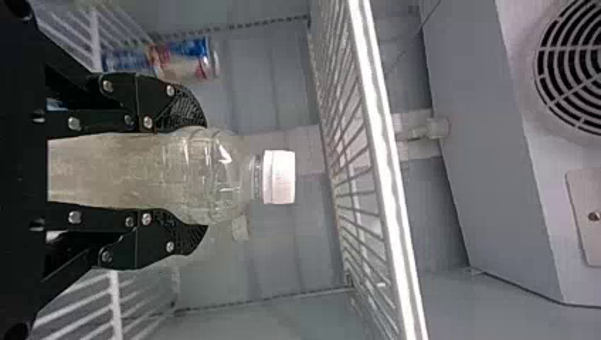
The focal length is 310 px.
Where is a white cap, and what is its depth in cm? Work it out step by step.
Location: (279, 176)
Endpoints: (278, 150), (278, 203)
Size in the image = 203 − 150 = 53 px
Actual size ≈ 2.8 cm
Depth = focal length × actual size / size in the image = 310 × 2.8 / 53 = 16.4 cm
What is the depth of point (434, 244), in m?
0.522
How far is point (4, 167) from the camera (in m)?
0.084
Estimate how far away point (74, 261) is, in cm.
10.9
